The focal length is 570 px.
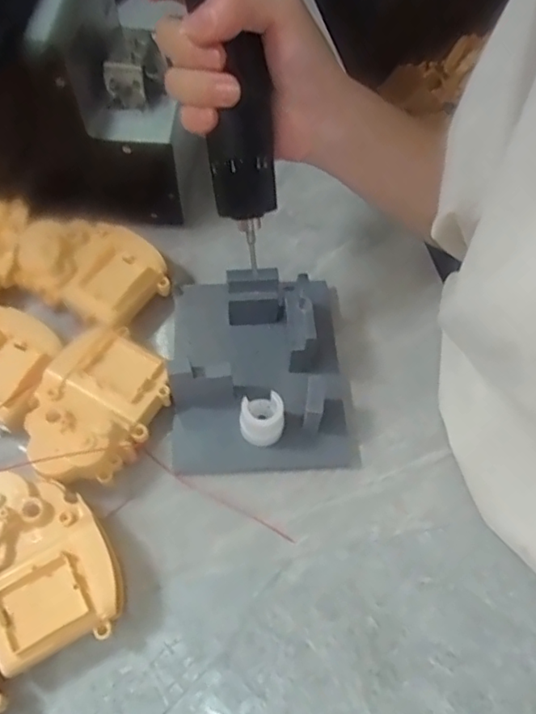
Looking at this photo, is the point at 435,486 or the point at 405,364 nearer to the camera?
the point at 435,486

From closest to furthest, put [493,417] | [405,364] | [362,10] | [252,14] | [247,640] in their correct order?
[252,14], [247,640], [493,417], [405,364], [362,10]

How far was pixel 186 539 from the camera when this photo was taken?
0.327 metres

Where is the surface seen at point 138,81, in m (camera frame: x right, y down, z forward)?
(-0.087, -0.185, 0.387)

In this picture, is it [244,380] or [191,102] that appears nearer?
[191,102]

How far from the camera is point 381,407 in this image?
0.374m

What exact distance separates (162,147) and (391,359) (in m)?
0.209

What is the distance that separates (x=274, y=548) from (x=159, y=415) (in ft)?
0.347

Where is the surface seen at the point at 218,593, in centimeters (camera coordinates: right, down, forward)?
(-2.7, 13.1, 31.3)

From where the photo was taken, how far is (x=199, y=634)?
0.302 m

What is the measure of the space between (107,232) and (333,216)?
175 millimetres

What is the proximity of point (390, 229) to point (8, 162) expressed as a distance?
0.299 metres

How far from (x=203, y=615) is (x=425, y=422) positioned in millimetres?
180

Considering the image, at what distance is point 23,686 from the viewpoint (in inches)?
11.31

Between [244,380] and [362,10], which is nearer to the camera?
[244,380]

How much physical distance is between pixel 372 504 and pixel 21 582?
197mm

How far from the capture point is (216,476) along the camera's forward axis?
344 mm

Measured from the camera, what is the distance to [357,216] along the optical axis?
0.456m

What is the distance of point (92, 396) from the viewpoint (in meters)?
0.339

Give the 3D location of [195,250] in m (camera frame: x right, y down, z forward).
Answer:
(-0.055, -0.080, 0.432)

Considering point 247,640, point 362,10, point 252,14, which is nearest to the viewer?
point 252,14

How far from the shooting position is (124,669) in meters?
0.292

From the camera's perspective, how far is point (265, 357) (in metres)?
0.377
